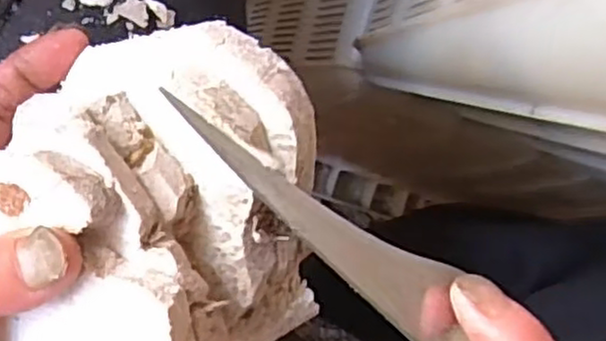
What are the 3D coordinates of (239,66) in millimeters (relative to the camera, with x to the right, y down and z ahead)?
(-19, -30, 204)

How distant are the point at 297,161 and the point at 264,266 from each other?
0.116ft

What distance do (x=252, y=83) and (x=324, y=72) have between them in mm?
277

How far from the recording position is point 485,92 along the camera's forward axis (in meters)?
0.332

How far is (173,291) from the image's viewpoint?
19.0cm

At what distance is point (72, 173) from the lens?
184 millimetres

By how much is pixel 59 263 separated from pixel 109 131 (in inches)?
1.65

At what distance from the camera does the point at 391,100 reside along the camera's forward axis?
46.7 centimetres

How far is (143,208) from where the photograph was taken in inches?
7.69

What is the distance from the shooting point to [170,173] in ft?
0.674

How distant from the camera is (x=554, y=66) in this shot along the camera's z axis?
0.277m

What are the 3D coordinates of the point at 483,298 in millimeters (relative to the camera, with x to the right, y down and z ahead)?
(48, 36, 221)

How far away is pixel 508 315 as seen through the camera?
8.71 inches

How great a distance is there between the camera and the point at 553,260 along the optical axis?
1.619 feet

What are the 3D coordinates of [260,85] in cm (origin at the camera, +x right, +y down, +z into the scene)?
(-1.3, -2.5, 20.6)
